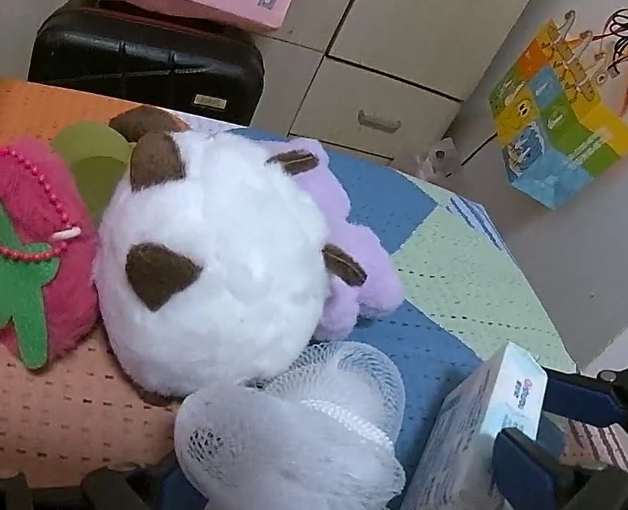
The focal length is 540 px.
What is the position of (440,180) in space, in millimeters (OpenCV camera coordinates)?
(271, -164, 1147)

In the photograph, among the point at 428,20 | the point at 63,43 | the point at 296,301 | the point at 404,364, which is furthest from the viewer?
the point at 428,20

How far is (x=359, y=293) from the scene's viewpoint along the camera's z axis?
0.21 metres

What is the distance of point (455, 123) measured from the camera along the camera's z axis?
1.20m

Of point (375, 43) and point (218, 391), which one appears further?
point (375, 43)

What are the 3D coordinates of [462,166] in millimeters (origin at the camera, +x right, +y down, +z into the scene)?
(321, -198, 1149)

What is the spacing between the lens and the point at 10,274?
13.8 centimetres

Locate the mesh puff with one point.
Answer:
(296, 446)

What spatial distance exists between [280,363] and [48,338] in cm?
7.0

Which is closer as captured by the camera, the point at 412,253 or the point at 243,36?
the point at 412,253

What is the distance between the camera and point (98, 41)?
2.239 feet

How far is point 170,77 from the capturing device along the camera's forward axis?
0.73 meters

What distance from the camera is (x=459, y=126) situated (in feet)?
3.88

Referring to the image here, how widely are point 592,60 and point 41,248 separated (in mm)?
814

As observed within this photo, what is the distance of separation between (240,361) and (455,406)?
0.299ft

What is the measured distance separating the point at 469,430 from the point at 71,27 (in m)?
0.75

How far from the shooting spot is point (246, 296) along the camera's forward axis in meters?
0.14

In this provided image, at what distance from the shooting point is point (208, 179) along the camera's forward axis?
148 mm
